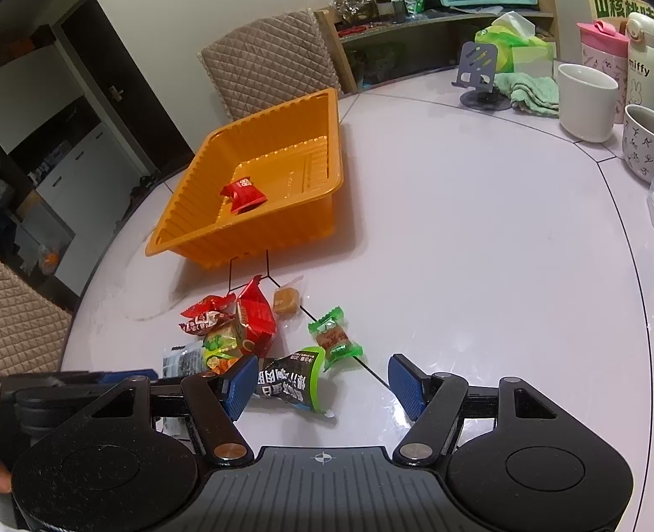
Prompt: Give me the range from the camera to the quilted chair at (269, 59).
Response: 92.6 centimetres

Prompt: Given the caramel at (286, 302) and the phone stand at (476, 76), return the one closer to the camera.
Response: the caramel

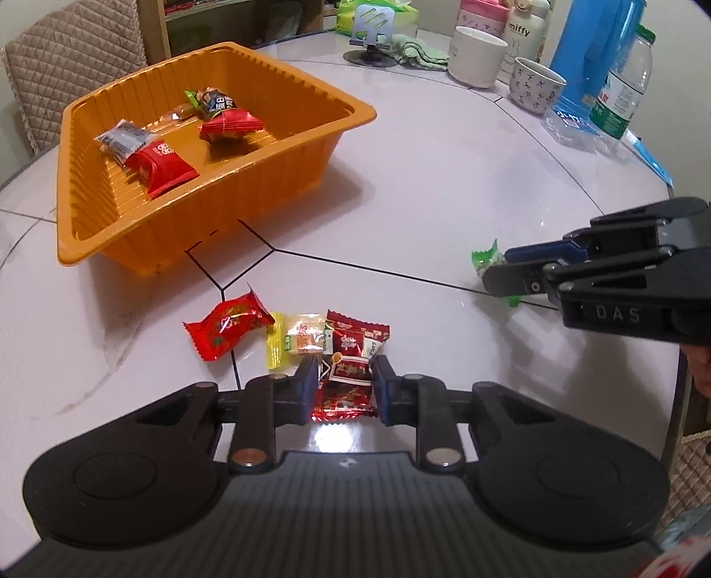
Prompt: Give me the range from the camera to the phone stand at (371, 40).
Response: 39.1 centimetres

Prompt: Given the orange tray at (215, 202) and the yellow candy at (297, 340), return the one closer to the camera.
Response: the yellow candy

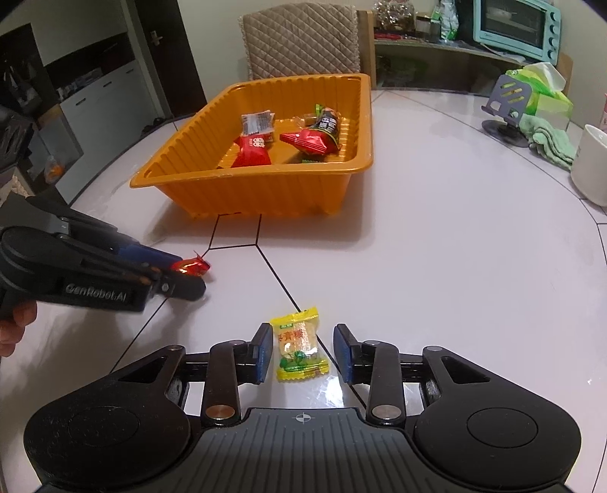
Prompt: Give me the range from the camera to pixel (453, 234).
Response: 21.9 centimetres

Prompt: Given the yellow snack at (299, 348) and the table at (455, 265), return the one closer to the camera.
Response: the yellow snack

